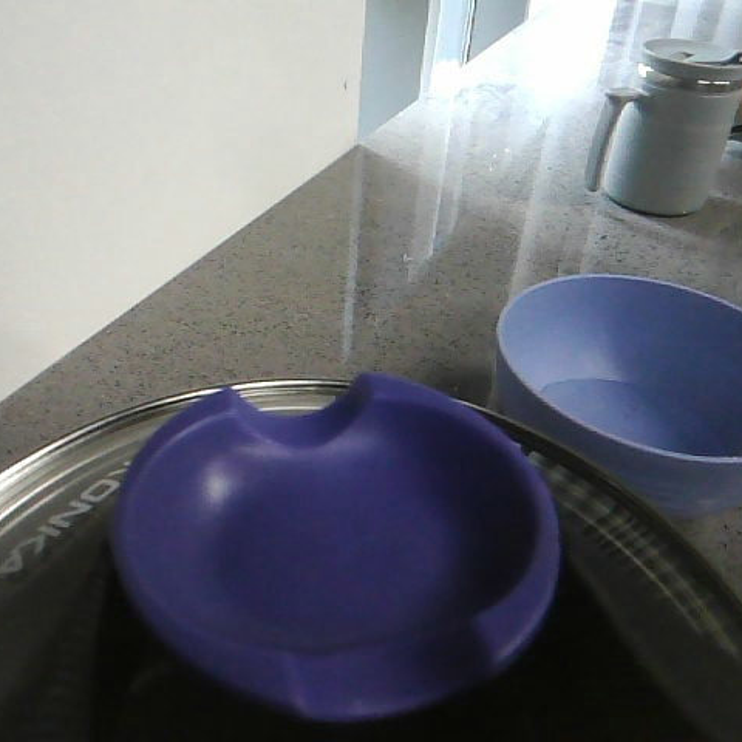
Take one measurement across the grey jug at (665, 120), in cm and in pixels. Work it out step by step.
Actual span ~ 10.5 cm
Edges: (607, 101), (727, 140)
Span in pixels = sqrt((727 - 607)**2 + (140 - 101)**2) = 126 px
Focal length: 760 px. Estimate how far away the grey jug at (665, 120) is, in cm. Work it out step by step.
Depth = focal length * actual span / span in pixels = 760 * 10.5 / 126 = 63.3 cm
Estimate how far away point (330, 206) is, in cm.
62.3
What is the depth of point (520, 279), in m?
0.551
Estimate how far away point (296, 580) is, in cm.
10.6
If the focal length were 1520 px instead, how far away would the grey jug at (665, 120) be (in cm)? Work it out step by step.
Depth = focal length * actual span / span in pixels = 1520 * 10.5 / 126 = 126.7 cm
